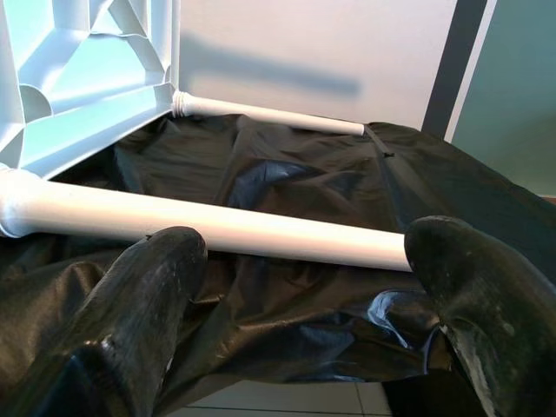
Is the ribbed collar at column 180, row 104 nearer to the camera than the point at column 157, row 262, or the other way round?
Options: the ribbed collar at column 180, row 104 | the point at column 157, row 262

the point at column 157, row 262

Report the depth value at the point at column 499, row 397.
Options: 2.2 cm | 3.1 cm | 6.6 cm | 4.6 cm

6.6 cm

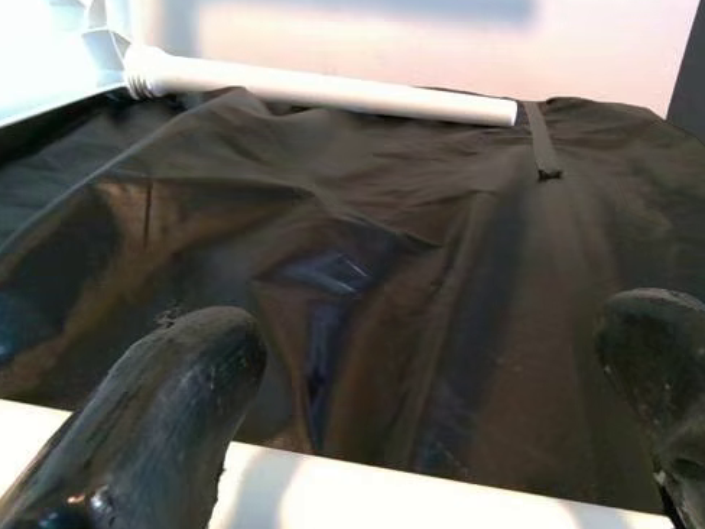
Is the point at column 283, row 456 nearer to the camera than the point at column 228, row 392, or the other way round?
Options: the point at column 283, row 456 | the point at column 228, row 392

the point at column 228, row 392

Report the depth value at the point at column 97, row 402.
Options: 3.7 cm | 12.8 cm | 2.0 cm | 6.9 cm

6.9 cm

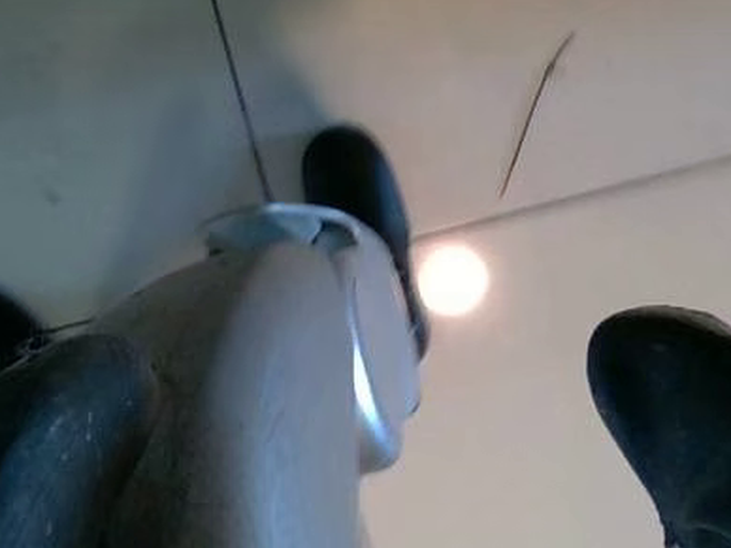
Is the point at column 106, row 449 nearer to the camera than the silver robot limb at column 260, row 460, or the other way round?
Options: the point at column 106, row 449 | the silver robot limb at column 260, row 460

the point at column 106, row 449

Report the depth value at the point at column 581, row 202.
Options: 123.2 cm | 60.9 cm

60.9 cm

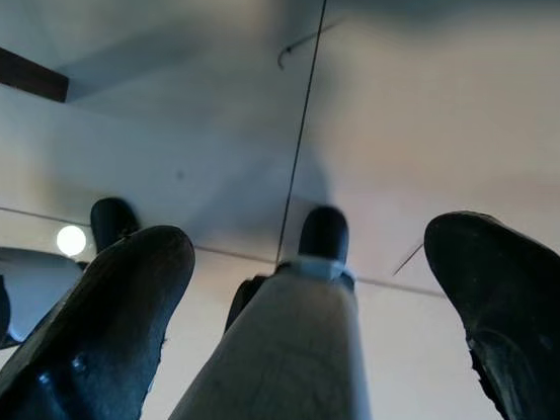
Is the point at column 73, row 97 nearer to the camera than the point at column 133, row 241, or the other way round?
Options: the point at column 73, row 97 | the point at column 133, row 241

the point at column 133, row 241

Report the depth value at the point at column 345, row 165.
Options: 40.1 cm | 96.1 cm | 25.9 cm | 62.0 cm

62.0 cm

